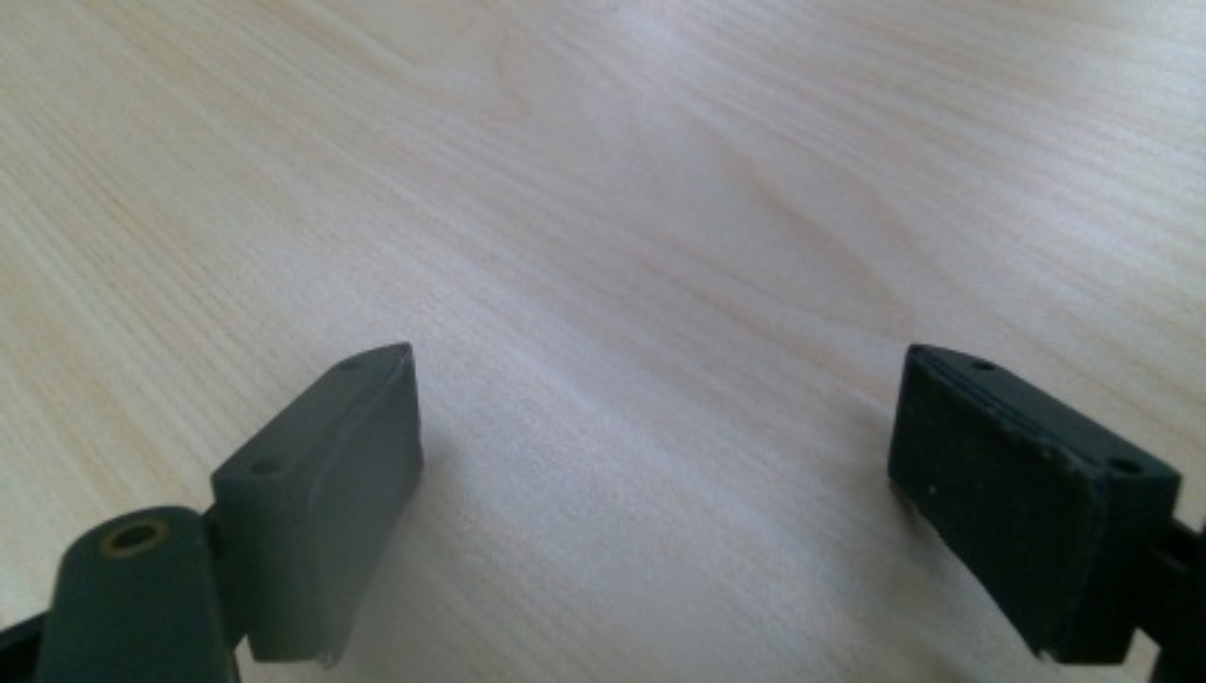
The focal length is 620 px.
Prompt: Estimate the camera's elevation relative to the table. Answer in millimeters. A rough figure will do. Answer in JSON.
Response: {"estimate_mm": 102}

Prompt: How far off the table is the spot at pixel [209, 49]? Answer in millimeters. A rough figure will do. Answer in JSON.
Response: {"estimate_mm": 0}

